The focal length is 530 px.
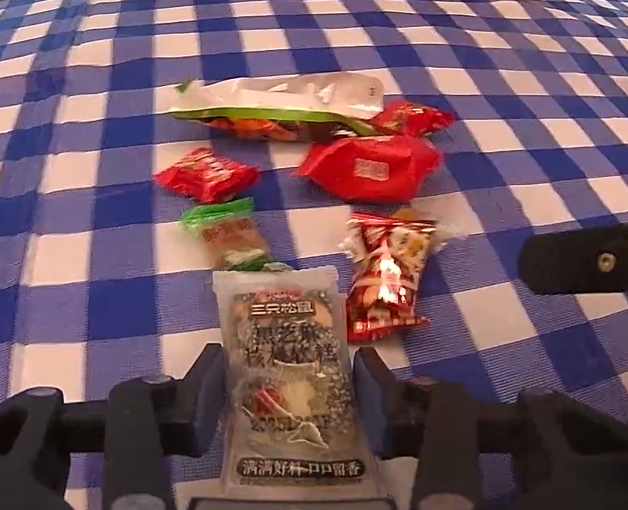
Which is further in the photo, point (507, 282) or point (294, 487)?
point (507, 282)

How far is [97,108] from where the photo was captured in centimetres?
26.2

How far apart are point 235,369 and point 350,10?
0.31 m

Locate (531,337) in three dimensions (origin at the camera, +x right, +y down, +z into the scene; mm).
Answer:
(85, 33, 192)

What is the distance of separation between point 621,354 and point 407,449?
0.14 m

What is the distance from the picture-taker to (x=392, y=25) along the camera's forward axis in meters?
0.35

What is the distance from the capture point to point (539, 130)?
28.5 centimetres

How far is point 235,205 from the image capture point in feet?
0.69

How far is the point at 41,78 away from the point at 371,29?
0.22 meters

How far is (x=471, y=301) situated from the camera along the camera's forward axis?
202 millimetres

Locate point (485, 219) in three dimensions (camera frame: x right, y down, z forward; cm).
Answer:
(7.8, -1.6, 23.2)

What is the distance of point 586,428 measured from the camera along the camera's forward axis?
0.08m

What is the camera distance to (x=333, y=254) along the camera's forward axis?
8.33 inches

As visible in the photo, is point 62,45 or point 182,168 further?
point 62,45

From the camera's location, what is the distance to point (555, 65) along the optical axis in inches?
13.46

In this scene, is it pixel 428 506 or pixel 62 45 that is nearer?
pixel 428 506

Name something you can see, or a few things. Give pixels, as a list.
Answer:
- clear snack packet [290,383]

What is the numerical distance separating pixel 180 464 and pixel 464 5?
40.5 cm
